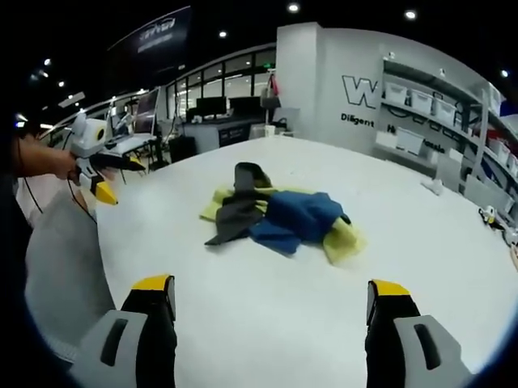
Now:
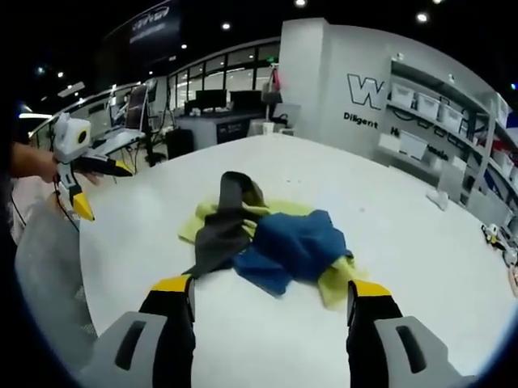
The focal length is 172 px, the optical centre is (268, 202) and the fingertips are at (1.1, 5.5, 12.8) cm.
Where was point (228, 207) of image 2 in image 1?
[242, 190]
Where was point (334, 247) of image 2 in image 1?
[334, 212]
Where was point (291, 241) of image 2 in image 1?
[298, 210]
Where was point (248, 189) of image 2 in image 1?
[258, 177]
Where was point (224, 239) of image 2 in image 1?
[242, 213]
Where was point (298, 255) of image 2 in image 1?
[305, 220]
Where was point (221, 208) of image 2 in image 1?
[236, 191]
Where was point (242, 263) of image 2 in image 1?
[257, 232]
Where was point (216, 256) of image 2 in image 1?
[234, 228]
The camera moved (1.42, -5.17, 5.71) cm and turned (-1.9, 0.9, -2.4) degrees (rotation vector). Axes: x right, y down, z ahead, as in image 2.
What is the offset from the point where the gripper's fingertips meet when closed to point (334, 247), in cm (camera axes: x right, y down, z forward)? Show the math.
In image 1: (334, 212)
Lens distortion: too large to triangulate
Estimated depth ≈ 21.8 cm
Right of the camera ≈ 9.1 cm
Down from the camera ≈ 6.2 cm
Offset = (right, down, depth) − fingertips = (9.1, 6.2, 21.8) − (1.1, 5.5, 12.8) = (8.0, 0.7, 9.0) cm
Would the fingertips close on that exact spot? no
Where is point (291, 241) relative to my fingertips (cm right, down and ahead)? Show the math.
In image 1: (298, 210)
Lens distortion: small
Corrected for the turn = (298, 210) rotated by (1.9, -0.9, 2.4) degrees = (295, 205)
Disparity in y = 205 − 241 = -36 px
Pixels from centre = 205 − 202 = 3 px
Depth = (focal length × move down − pixels from centre × move ahead) ÷ disparity = (172 × (-5.17) − 3 × 5.71) ÷ (-36) = (-889.24 − 17.13) ÷ (-36) = -906.37 ÷ (-36) = 25.2 cm
Right of the camera ≈ 3.5 cm
Down from the camera ≈ 5.9 cm
Offset = (right, down, depth) − fingertips = (3.5, 5.9, 25.2) − (1.1, 5.5, 12.8) = (2.4, 0.4, 12.4) cm
Would the fingertips close on that exact spot? no
